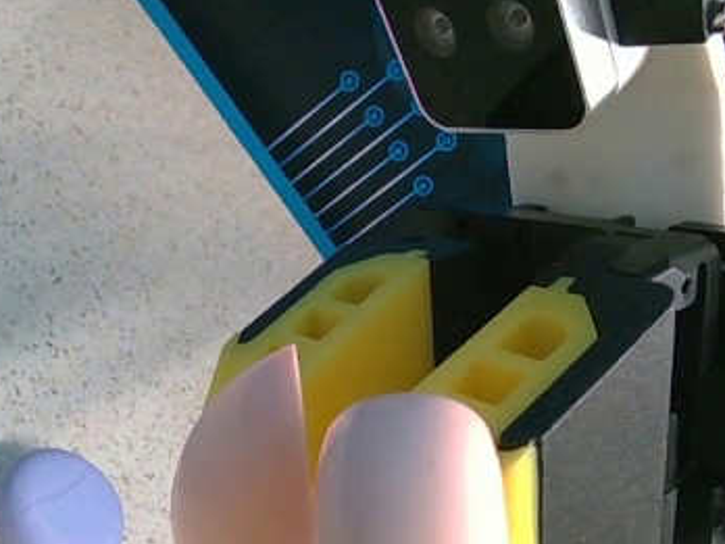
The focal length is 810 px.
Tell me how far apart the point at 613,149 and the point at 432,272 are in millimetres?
47

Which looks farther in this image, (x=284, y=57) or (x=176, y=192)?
(x=284, y=57)

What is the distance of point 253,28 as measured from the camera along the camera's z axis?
74.4 centimetres

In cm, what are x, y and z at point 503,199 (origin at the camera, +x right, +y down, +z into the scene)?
(12.1, -6.1, 69.8)

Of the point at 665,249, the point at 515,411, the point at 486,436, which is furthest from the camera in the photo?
the point at 665,249

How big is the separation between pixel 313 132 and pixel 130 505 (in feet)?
1.53

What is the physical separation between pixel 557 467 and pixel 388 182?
62.8 centimetres

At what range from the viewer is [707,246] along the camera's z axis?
0.14 meters

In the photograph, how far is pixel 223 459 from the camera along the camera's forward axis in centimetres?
11.5

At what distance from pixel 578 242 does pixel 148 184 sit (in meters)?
0.41

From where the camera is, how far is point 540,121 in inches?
5.86

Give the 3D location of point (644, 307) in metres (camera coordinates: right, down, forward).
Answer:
(0.043, 0.005, 0.121)

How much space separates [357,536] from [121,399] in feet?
1.04

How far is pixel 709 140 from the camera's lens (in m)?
0.15

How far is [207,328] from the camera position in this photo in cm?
46.6

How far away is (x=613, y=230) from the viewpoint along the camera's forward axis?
15.0cm

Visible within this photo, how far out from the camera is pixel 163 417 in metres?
0.38

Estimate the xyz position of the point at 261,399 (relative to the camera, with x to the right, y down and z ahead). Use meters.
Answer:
(-0.014, 0.018, 0.117)

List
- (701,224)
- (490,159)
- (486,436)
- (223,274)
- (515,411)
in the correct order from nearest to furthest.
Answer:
1. (486,436)
2. (515,411)
3. (701,224)
4. (223,274)
5. (490,159)

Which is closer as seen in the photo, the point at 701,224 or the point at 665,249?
the point at 665,249

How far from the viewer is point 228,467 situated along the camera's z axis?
0.11 metres

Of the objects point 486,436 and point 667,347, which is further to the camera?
point 667,347

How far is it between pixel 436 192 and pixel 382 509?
0.65 m
